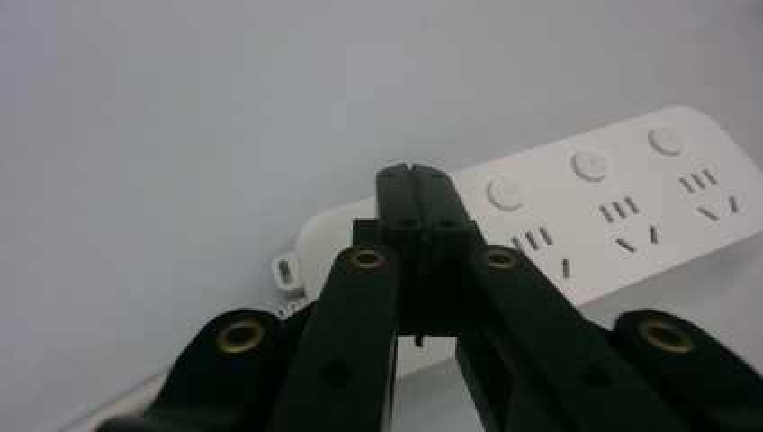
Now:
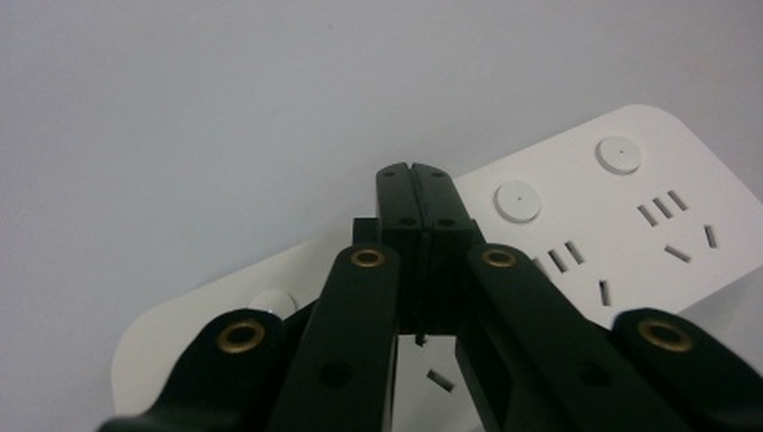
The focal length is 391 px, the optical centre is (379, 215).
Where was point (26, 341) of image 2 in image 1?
[194, 240]
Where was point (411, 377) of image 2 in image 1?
hidden
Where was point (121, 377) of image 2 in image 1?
[300, 257]
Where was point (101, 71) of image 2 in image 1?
[236, 41]
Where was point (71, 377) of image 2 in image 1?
[231, 269]
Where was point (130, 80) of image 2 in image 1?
[260, 51]
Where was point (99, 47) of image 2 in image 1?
[232, 23]
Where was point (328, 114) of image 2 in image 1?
[425, 94]
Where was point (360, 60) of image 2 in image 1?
[450, 54]
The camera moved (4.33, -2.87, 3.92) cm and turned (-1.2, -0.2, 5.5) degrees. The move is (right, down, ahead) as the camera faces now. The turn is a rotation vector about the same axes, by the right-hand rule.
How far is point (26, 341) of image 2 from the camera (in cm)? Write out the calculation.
Match in image 1: (194, 240)
Lens distortion: small
With the camera's turn undone = (194, 240) rotated by (1.2, 0.2, -5.5) degrees = (199, 249)
Parallax in x = 199 - 26 = 173 px
Pixels from centre = 199 - 379 = -180 px
Depth = (focal length * move right - pixels from centre * move ahead) / parallax = (391 * 4.33 - (-180) * 3.92) / 173 = (1693.03 - (-705.6)) / 173 = 2398.63 / 173 = 13.9 cm
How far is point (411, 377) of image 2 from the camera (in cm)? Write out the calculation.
Match in image 1: hidden, so can't triangulate
Depth ≈ 10.5 cm
